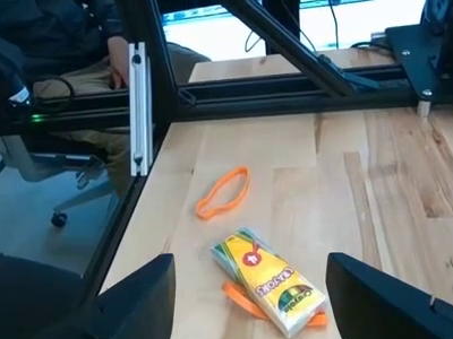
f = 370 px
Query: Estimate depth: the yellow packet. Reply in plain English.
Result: I'd estimate 0.261 m.
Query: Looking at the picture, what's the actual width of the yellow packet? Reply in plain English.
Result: 0.038 m or so.
